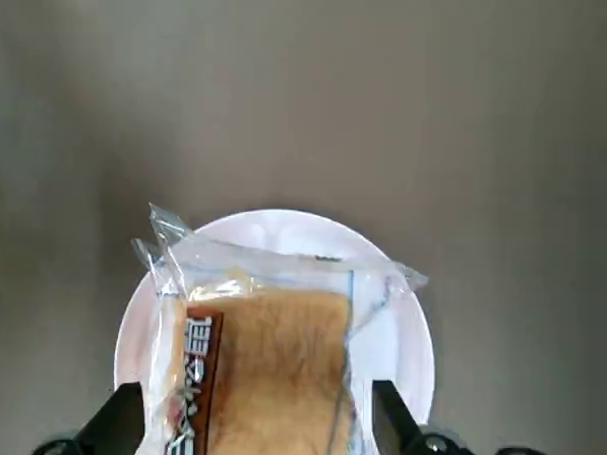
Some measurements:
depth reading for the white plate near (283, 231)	242 millimetres.
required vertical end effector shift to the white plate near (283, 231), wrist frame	Up by 53 millimetres.
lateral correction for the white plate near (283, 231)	Right by 8 millimetres.
